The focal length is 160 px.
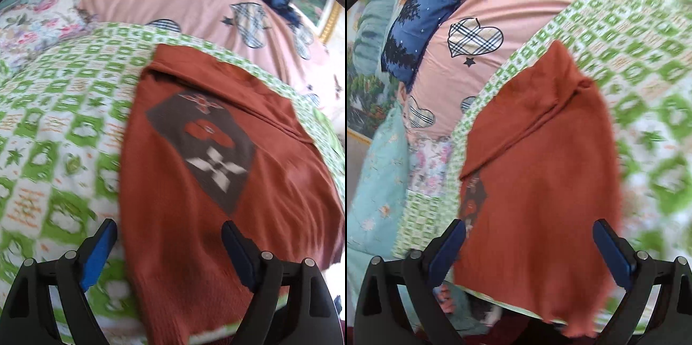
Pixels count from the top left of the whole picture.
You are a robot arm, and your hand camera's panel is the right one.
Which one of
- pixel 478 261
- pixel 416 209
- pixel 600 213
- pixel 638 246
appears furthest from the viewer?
pixel 416 209

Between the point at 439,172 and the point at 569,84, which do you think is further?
the point at 439,172

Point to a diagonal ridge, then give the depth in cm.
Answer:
(530,127), 30.8 cm

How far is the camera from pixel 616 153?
13.7 centimetres

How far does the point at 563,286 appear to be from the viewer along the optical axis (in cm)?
13.2

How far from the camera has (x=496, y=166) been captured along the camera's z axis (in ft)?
1.203

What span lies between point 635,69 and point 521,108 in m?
0.271

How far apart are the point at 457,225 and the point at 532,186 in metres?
0.151

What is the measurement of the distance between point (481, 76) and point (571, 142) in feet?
1.738

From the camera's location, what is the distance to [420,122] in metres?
0.716

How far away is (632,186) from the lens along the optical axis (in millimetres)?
116

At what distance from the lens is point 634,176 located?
11.7 cm

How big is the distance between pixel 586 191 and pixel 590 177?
15 mm

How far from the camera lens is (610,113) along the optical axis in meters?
0.162

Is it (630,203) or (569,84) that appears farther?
(569,84)

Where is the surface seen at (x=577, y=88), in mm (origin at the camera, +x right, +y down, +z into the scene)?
(87, -129, 217)

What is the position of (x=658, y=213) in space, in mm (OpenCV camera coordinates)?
(106, 32, 88)

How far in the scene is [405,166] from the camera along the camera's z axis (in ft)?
2.406
